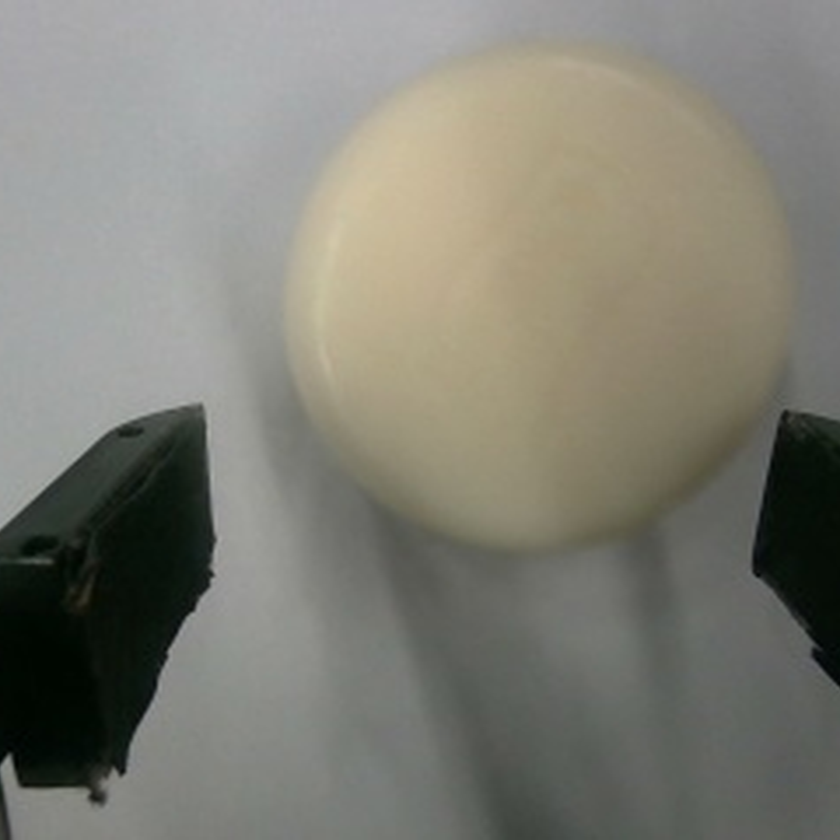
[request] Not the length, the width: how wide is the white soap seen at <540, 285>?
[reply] 6.3 cm
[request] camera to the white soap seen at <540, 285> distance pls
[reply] 9.1 cm
